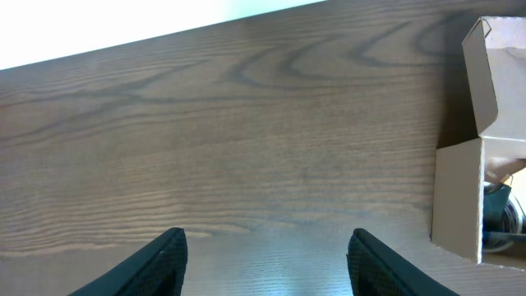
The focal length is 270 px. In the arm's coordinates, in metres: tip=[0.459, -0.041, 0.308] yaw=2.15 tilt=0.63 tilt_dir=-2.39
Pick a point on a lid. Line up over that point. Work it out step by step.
Lid: pixel (494, 44)
Where the gripper would land: (290, 205)
Error right in the image ≈ 0.272 m
Error up in the image ≈ 0.211 m
Image right, in the arm's axes = (cos(yaw), sin(yaw)) = (cos(2.15), sin(2.15)) = (-0.547, 0.837)
Image up, in the arm's axes = (-sin(yaw), cos(yaw)) = (-0.837, -0.547)
Move = error right · image right + error up · image up = 0.272 · (-0.547, 0.837) + 0.211 · (-0.837, -0.547) = (-0.325, 0.112) m
Target = tip + move = (0.459, -0.041) + (-0.325, 0.112) = (0.134, 0.071) m
Length of the move = √((-0.325)² + 0.112²) = 0.344 m
Lined up before the move (within 0.02 m)? 0.344 ≥ 0.02, so no
